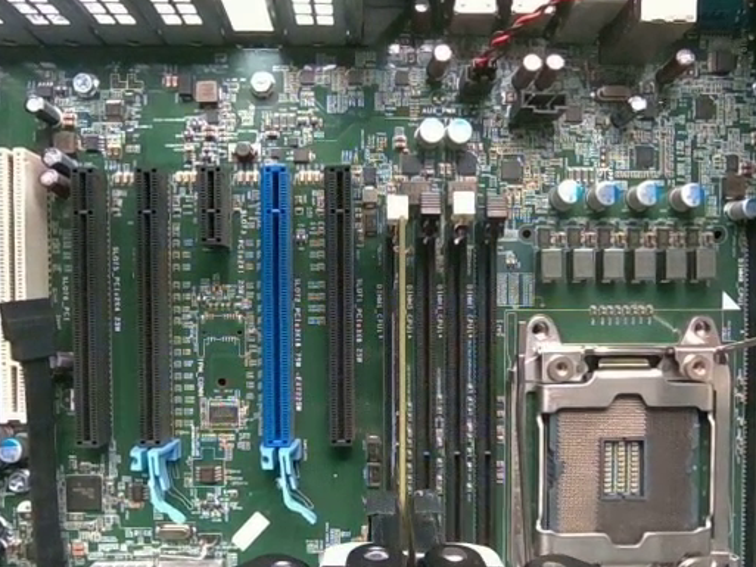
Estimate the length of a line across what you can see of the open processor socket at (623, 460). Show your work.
Actual size ≈ 7.7 cm
Edge pixels: (512, 460), (730, 460)
Apparent size = 730 - 512 = 218 px
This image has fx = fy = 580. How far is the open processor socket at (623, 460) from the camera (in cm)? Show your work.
Depth = focal length · actual size / apparent size = 580 · 7.7 / 218 = 20.5 cm
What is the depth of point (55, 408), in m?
0.19
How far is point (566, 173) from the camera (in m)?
0.20
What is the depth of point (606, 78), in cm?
19.7
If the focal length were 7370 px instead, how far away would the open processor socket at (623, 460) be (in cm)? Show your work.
Depth = focal length · actual size / apparent size = 7370 · 7.7 / 218 = 260.3 cm
